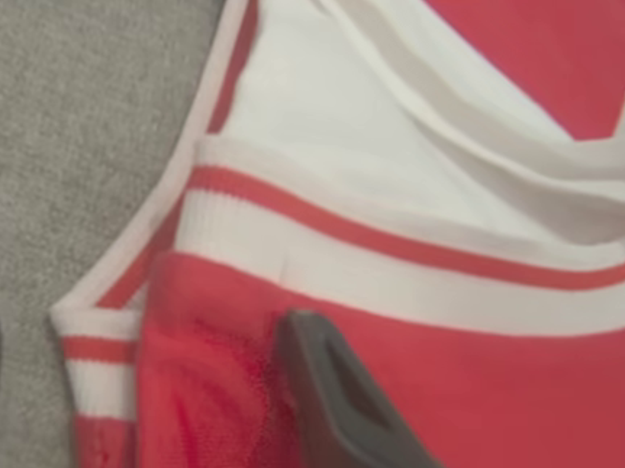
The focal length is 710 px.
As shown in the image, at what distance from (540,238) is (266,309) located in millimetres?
72

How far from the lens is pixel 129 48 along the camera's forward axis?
13.5 cm

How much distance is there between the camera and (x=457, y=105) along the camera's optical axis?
0.15m

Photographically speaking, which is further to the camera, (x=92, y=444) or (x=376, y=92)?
(x=376, y=92)

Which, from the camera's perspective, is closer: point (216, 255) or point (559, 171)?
point (216, 255)

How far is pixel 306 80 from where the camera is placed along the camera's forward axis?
0.14 metres

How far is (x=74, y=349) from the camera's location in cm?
9.6

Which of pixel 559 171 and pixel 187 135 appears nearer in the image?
pixel 187 135

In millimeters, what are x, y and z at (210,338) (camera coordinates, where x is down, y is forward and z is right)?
(15, 101, -15)

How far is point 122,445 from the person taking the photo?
3.62 inches

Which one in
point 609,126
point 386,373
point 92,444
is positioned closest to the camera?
point 92,444

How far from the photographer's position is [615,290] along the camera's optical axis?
152 millimetres

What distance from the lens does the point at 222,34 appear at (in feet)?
0.48

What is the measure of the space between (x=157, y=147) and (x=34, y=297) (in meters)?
0.04

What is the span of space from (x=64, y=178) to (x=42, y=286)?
0.066ft

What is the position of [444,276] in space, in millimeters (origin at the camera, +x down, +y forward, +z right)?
(7, 128, 22)

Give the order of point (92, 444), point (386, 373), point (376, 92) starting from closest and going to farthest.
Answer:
point (92, 444) → point (386, 373) → point (376, 92)

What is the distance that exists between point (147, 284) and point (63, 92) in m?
0.04

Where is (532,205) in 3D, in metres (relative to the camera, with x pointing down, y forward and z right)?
(-0.005, 0.155, 0.043)

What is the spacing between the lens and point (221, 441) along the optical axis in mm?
96

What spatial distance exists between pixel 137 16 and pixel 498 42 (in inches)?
4.02

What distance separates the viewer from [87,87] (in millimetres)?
124

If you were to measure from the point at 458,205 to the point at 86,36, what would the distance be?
0.08 meters
